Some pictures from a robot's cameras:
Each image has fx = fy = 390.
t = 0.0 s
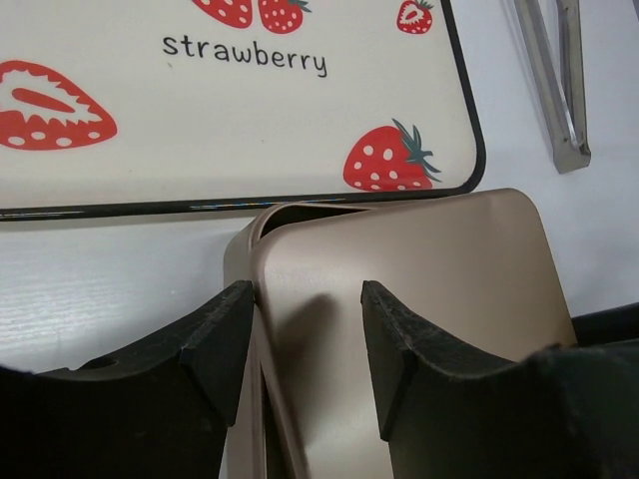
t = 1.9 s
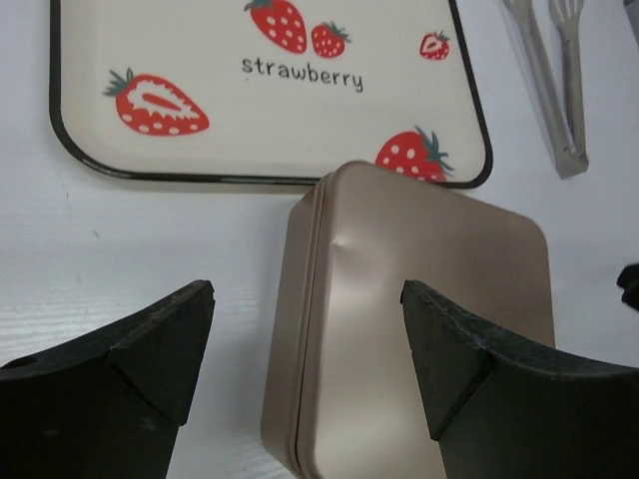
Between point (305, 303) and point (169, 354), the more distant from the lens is point (305, 303).
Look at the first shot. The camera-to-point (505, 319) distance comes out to 20 cm.
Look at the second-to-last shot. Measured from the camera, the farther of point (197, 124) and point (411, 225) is point (197, 124).
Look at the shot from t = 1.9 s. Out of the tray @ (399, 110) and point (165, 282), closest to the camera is point (165, 282).
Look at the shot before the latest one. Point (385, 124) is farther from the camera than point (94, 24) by 8 cm.
